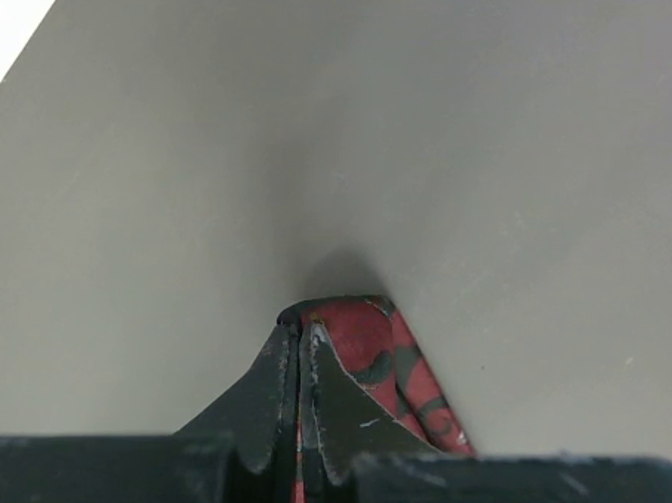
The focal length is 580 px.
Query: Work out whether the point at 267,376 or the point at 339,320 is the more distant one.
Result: the point at 339,320
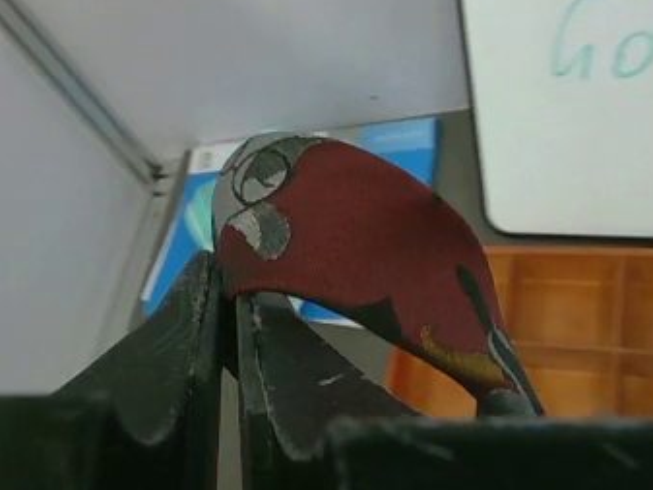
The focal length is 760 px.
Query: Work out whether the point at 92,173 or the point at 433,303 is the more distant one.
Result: the point at 92,173
